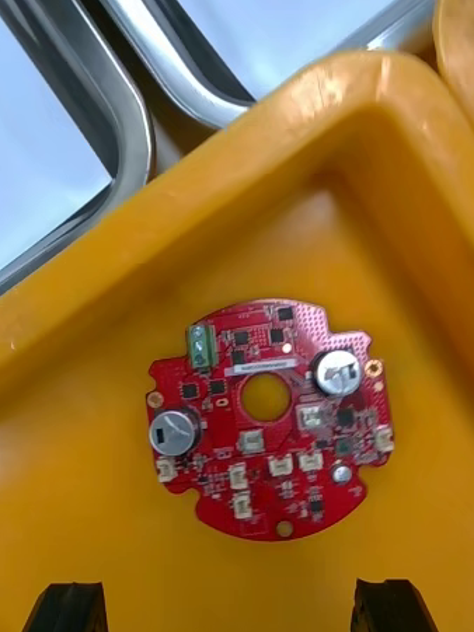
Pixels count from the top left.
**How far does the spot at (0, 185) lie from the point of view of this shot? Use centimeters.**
About 21.2 cm from the camera.

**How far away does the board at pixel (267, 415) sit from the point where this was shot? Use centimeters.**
21.2 cm or so.

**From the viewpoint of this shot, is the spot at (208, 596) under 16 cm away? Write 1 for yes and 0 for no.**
0

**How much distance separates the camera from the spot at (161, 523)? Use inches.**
I'd estimate 8.8 in.

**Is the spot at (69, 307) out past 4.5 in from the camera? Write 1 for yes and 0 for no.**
1

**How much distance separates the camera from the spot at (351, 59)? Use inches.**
Roughly 5.6 in from the viewpoint.

